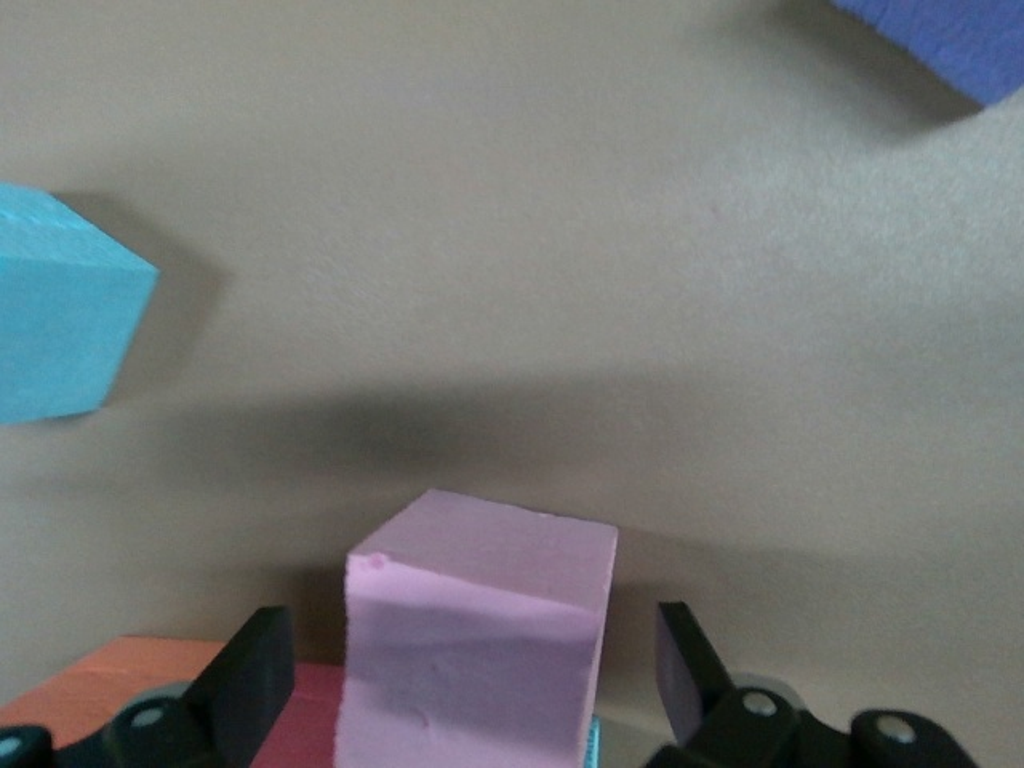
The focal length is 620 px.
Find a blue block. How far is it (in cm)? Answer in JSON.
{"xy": [76, 288], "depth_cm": 19.6}
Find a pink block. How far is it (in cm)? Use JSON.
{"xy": [477, 599], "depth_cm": 13.8}
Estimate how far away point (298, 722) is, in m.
0.192
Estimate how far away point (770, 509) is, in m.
0.184
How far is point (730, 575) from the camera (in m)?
0.189
